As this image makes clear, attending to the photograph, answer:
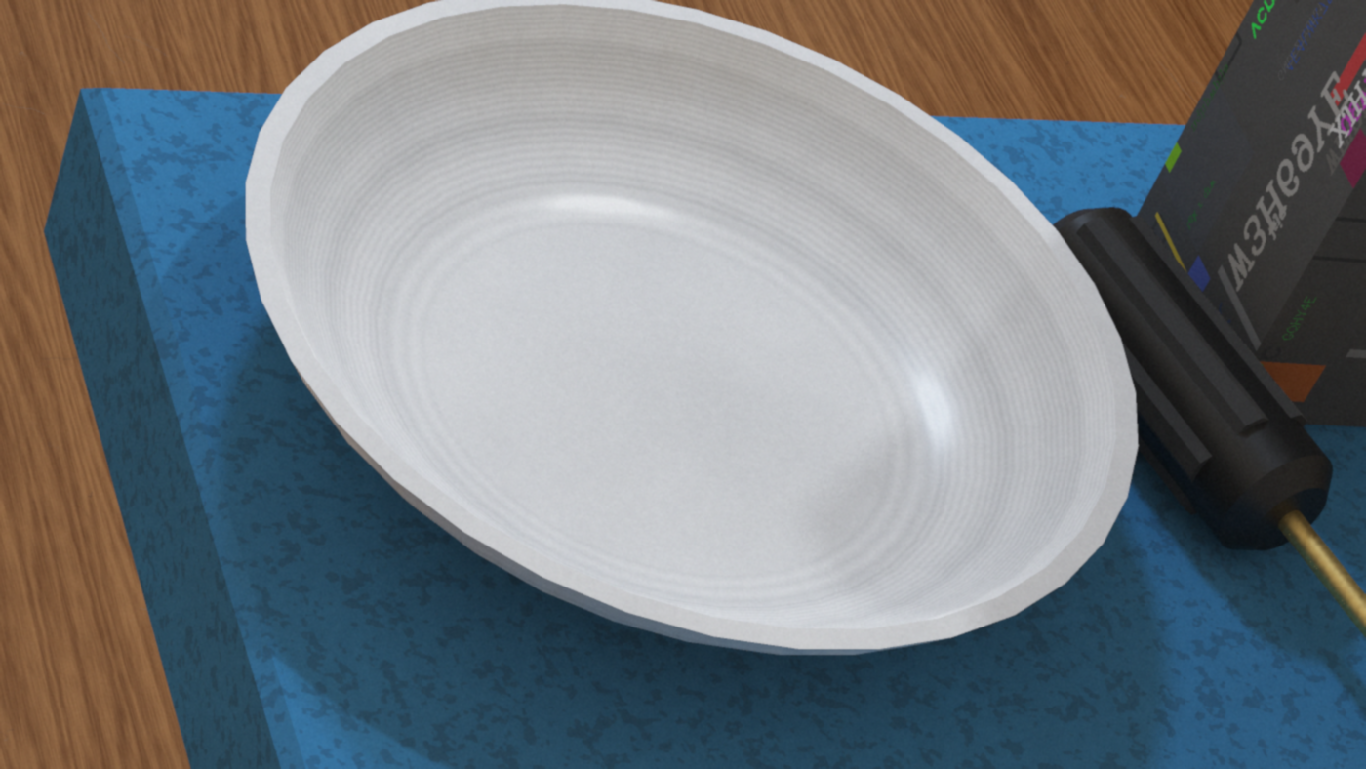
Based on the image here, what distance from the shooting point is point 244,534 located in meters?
0.393

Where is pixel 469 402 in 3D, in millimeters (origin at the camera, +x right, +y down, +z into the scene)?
(-26, 2, 415)

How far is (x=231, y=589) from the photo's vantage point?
38.9 centimetres

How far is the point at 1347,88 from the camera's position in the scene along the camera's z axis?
17.31 inches

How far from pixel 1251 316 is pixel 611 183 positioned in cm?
8.9

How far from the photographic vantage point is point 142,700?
125.1 centimetres

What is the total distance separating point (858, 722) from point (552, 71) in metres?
0.103

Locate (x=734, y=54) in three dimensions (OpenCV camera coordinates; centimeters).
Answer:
(0.7, -4.5, 45.8)

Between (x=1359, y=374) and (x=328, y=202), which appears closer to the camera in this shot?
(x=328, y=202)

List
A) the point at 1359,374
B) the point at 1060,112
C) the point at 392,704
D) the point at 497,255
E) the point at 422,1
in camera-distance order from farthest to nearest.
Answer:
the point at 1060,112 → the point at 422,1 → the point at 1359,374 → the point at 497,255 → the point at 392,704

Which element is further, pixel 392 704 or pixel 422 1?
pixel 422 1

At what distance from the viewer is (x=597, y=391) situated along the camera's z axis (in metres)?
0.424

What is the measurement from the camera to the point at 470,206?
440 millimetres

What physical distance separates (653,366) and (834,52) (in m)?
1.275

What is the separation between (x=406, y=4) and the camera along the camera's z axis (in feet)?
5.276

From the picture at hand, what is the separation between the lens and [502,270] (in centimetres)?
43.5

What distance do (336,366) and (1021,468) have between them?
0.294ft
